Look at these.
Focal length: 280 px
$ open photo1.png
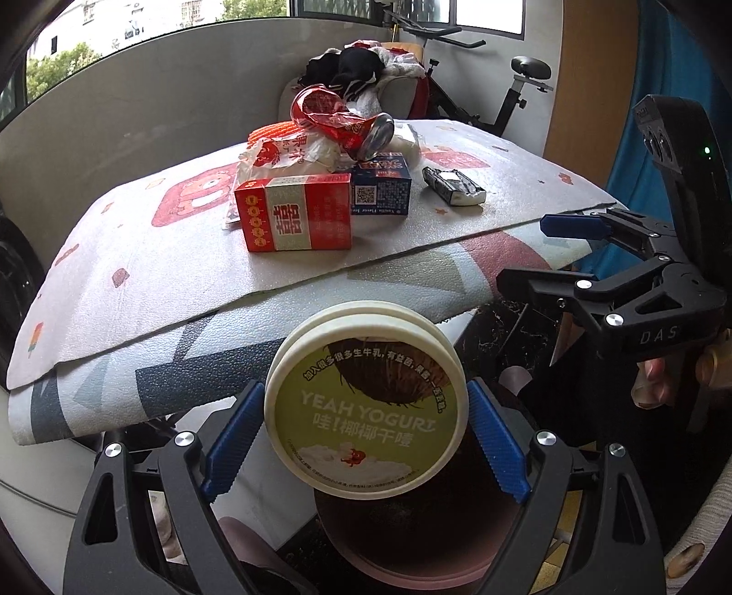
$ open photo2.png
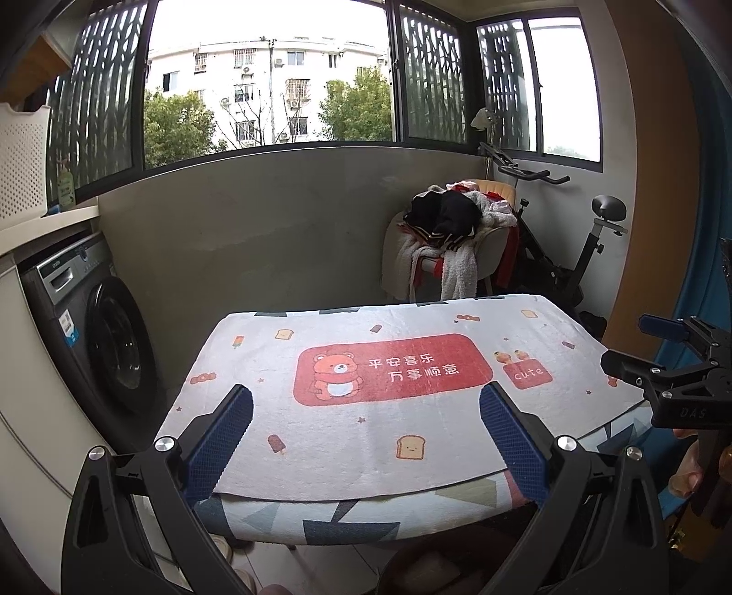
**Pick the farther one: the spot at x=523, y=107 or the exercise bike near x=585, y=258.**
The spot at x=523, y=107

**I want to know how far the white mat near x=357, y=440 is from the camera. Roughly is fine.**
Approximately 387 mm

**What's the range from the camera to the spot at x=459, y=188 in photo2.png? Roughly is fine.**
Approximately 1251 mm

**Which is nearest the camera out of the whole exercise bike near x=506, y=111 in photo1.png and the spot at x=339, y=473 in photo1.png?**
The spot at x=339, y=473 in photo1.png

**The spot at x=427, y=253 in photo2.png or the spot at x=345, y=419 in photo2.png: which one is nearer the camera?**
The spot at x=345, y=419 in photo2.png

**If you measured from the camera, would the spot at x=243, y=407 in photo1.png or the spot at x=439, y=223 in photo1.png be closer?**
The spot at x=243, y=407 in photo1.png

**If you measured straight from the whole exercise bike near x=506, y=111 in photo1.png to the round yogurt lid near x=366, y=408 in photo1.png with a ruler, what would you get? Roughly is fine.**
Approximately 1501 mm

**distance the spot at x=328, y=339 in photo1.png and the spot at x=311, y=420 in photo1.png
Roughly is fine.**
Approximately 33 mm

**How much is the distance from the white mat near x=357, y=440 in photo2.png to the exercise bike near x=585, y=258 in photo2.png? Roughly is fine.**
Approximately 1423 mm

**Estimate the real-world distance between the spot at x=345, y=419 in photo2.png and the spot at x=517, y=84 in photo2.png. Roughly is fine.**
Approximately 2405 mm

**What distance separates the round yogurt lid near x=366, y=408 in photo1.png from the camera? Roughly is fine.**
Approximately 98 mm

